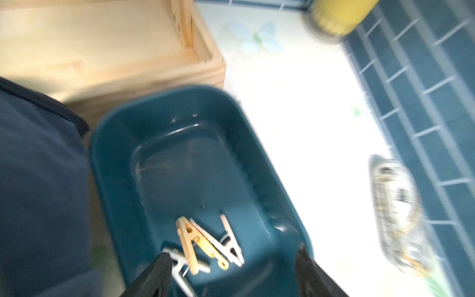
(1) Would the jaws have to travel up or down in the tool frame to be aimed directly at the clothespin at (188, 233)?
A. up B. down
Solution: B.
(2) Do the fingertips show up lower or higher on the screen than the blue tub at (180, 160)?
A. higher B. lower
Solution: B.
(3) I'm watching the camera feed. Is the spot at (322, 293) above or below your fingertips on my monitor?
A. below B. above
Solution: A.
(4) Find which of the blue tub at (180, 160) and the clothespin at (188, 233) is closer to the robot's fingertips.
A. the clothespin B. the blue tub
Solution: A.
